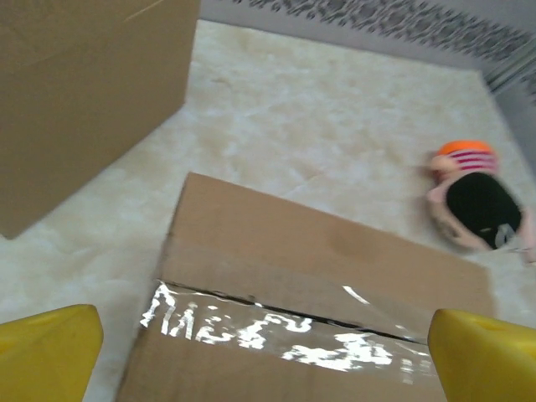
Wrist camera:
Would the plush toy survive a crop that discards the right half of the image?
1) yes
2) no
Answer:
2
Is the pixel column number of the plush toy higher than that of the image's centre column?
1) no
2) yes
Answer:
2
